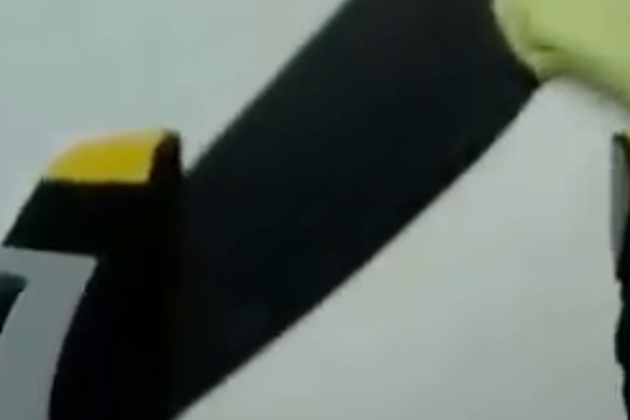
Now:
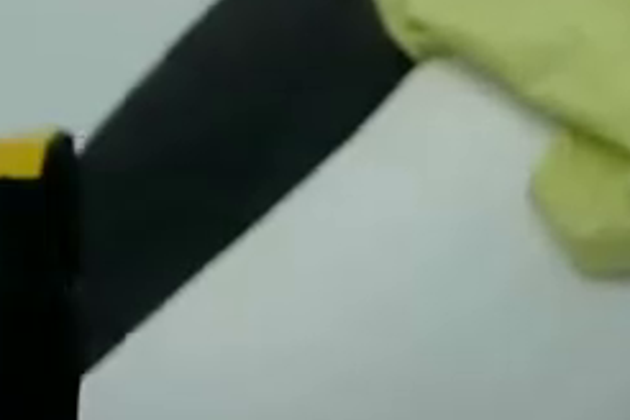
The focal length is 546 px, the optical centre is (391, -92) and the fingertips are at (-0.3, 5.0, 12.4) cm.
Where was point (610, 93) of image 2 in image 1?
out of view
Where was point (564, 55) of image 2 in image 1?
out of view
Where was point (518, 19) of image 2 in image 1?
out of view
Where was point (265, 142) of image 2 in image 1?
[391, 161]
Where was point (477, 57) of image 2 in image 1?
[600, 75]
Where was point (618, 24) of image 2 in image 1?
out of view
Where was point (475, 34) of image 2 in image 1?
[598, 52]
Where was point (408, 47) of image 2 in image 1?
[532, 65]
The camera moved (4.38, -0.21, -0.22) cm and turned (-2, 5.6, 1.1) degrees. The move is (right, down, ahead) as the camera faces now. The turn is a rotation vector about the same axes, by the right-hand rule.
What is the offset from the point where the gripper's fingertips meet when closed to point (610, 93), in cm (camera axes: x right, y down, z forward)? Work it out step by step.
Match in image 1: out of view, so can't triangulate
Depth by eye ≈ 26.5 cm
Right of the camera ≈ 11.8 cm
Down from the camera ≈ 10.0 cm
Offset = (right, down, depth) - fingertips = (11.8, 10.0, 26.5) - (-0.3, 5.0, 12.4) = (12.1, 5.0, 14.1) cm
Is that point where the fingertips would close? no
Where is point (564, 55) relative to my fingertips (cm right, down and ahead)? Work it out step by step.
Match in image 1: out of view, so can't triangulate
Depth by eye ≈ 29.2 cm
Right of the camera ≈ 9.9 cm
Down from the camera ≈ 8.3 cm
Offset = (right, down, depth) - fingertips = (9.9, 8.3, 29.2) - (-0.3, 5.0, 12.4) = (10.2, 3.3, 16.8) cm
Is that point where the fingertips would close? no
